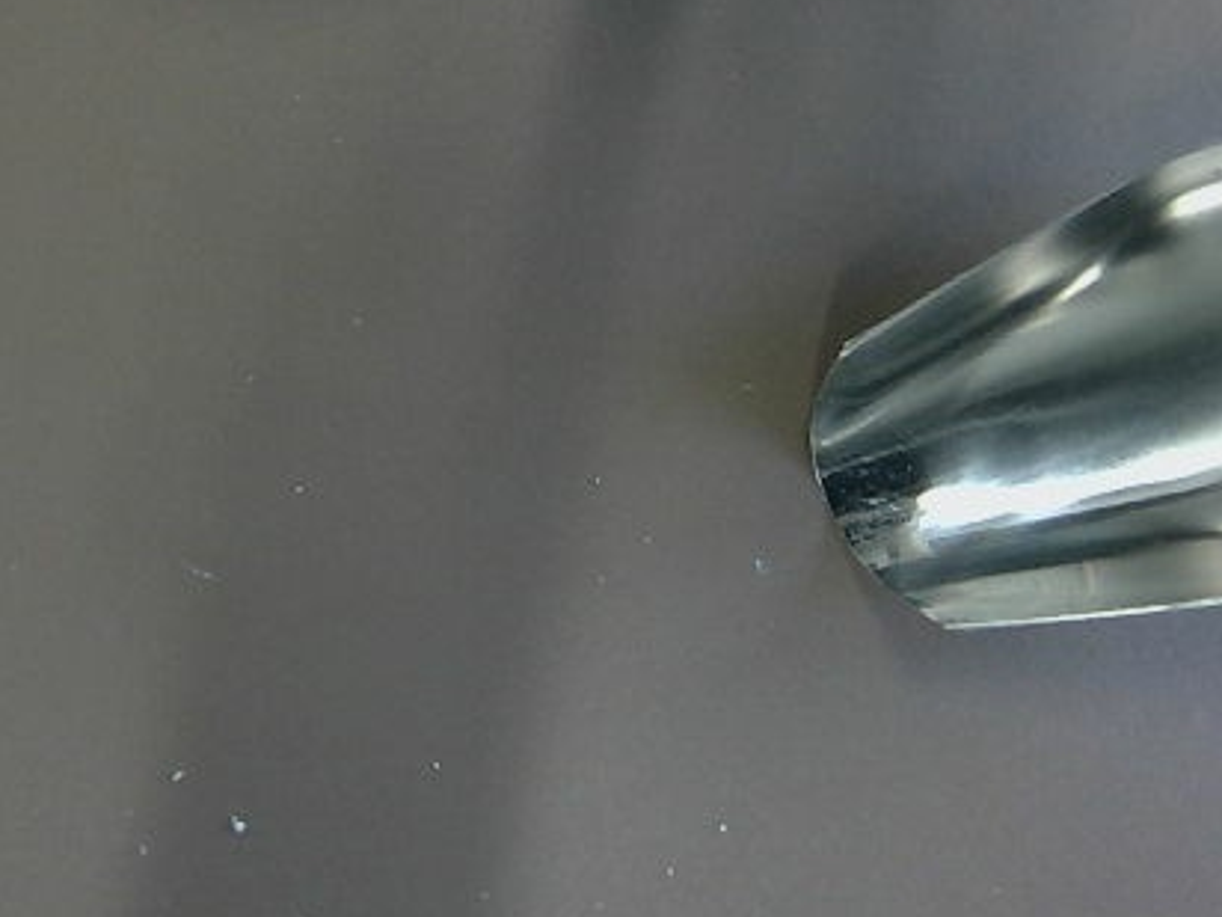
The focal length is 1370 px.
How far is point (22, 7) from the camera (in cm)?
36.7
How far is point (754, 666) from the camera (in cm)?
33.7
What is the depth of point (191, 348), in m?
0.355
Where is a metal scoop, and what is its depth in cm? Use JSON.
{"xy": [1137, 390], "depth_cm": 32.2}
